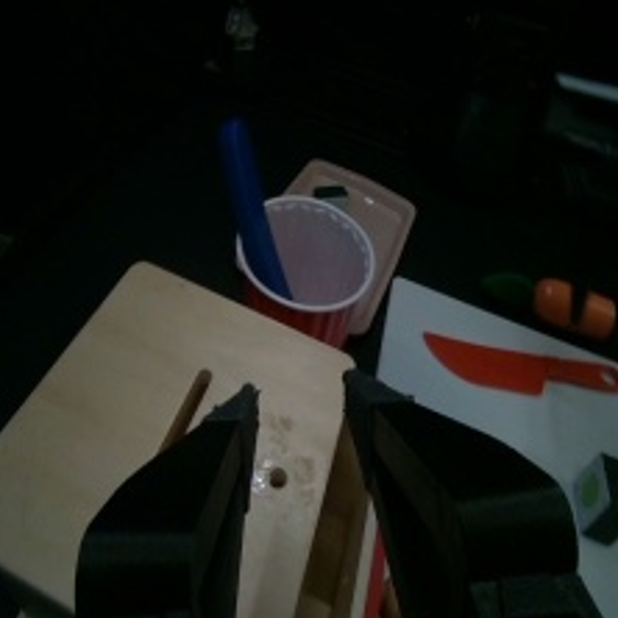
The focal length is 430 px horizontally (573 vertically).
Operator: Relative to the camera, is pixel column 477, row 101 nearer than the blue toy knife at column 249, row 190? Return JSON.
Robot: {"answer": false}
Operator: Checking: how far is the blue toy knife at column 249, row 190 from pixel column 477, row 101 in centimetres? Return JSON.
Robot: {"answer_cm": 39.6}
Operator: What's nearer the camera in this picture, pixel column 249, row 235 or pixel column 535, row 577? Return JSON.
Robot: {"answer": "pixel column 535, row 577"}
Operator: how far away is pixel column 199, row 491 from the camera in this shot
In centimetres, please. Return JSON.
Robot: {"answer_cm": 8.1}
